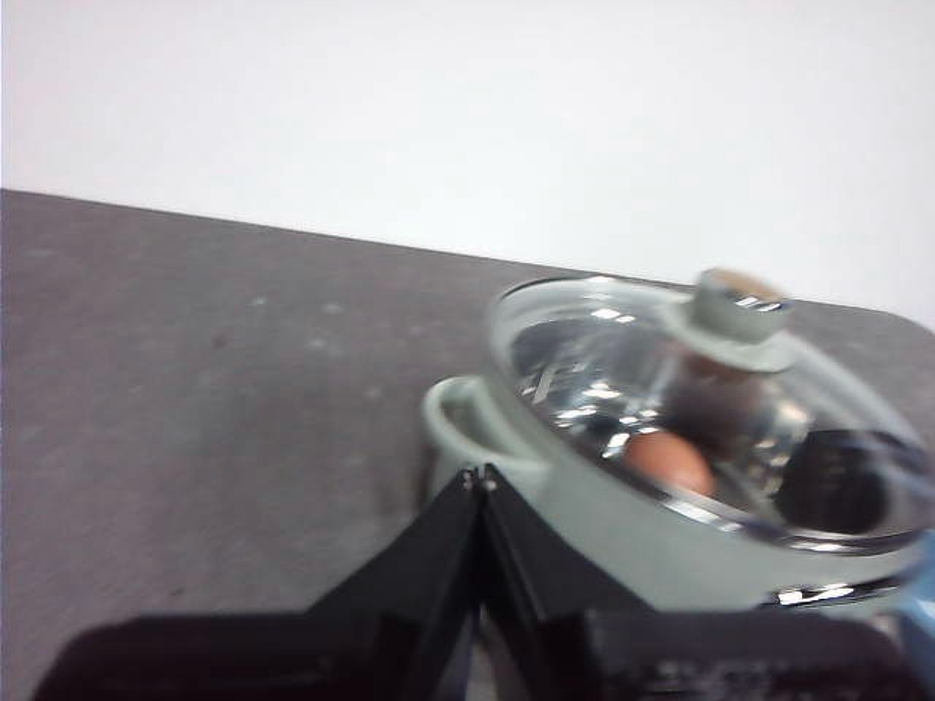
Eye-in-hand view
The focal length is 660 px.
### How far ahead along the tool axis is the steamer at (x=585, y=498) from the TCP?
Close to 5 in.

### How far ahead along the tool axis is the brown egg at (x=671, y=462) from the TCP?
Looks like 8 in.

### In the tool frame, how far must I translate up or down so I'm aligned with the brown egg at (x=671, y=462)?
Move 5 in down.

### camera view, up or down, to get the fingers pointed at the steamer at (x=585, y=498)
The gripper should go down.

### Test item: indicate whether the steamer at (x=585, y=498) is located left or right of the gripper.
Right, judging by the image.

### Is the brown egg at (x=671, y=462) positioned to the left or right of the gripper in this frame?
The brown egg at (x=671, y=462)? right.

